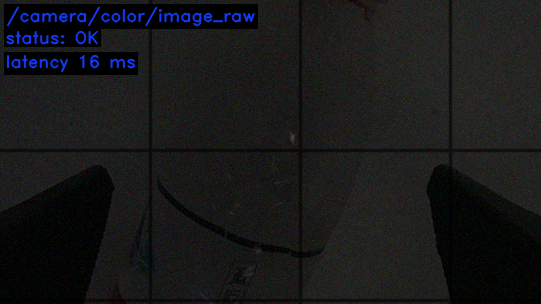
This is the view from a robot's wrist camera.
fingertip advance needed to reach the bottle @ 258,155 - 0.7 inches
